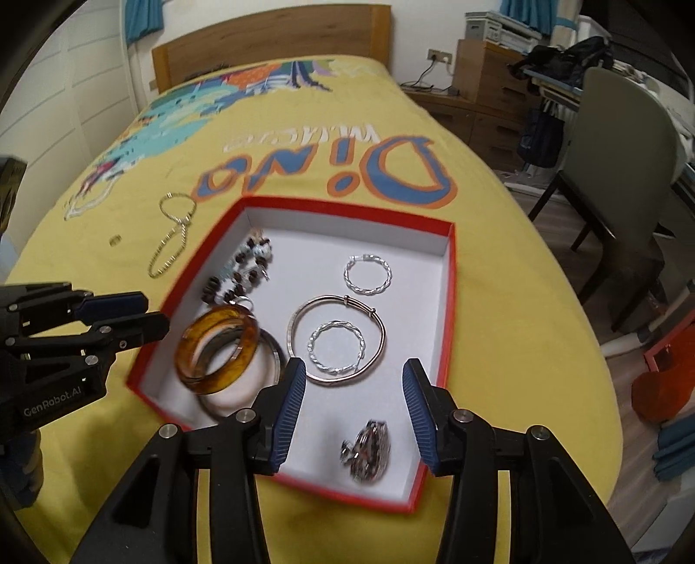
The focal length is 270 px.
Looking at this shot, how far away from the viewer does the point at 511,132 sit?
3.972 feet

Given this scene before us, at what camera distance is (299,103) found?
599mm

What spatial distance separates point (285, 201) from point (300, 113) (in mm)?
459

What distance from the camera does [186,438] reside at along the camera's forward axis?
0.214ft

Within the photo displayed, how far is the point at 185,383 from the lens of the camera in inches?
5.87

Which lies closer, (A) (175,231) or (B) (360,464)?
(B) (360,464)

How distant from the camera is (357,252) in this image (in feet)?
0.774

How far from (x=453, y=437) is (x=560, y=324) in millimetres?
209

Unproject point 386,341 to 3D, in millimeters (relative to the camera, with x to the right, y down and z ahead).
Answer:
(23, 32, 189)

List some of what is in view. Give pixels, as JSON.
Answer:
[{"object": "wooden headboard", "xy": [269, 39]}, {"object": "small gold ring", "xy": [115, 240]}, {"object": "sparkly ring", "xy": [369, 451]}, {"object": "silver bangle", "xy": [339, 380]}, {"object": "grey chair", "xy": [621, 173]}, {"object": "amber bangle", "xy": [190, 347]}]

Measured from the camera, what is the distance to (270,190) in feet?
0.972

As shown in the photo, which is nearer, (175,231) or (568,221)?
(175,231)

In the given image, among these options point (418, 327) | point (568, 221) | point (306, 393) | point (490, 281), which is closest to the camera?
point (306, 393)

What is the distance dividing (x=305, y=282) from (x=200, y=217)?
0.176 metres

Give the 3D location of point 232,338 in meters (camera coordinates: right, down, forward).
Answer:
(-0.093, 0.032, 0.189)

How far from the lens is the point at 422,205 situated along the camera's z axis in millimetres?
278

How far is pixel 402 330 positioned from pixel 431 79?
1.894m

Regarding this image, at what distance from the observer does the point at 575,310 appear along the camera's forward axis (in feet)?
0.703
